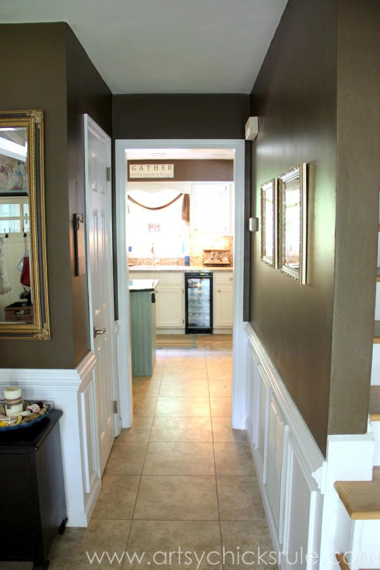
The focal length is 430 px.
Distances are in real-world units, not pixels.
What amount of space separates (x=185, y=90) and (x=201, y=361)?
3.07m

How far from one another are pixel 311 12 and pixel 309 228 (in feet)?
2.47

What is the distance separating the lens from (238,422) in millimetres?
3393

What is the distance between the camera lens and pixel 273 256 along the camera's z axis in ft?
6.93

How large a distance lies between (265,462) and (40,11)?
251cm

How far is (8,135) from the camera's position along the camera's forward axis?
6.55 ft

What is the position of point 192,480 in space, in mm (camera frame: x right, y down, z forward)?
(14, 1239, 2703)

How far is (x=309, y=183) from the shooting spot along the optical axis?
151 centimetres

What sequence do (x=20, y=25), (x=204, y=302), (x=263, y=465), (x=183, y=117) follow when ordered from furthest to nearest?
(x=204, y=302)
(x=183, y=117)
(x=263, y=465)
(x=20, y=25)

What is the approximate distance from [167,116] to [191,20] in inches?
43.5

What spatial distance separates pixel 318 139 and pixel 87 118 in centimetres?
143

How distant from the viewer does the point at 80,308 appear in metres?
2.25

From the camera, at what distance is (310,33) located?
1508 millimetres

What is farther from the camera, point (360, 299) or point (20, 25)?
point (20, 25)

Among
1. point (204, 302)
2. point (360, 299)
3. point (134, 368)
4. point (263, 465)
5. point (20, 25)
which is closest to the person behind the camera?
point (360, 299)

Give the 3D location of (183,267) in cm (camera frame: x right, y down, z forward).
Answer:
(-10, -26, 645)

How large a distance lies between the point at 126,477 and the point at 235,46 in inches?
104

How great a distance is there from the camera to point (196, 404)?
151 inches

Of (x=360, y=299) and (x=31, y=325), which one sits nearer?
(x=360, y=299)

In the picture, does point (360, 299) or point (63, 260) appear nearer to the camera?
point (360, 299)

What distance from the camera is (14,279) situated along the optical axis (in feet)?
6.83

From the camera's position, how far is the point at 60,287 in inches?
81.6

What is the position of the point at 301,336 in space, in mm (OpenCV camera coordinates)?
(427, 197, 1628)
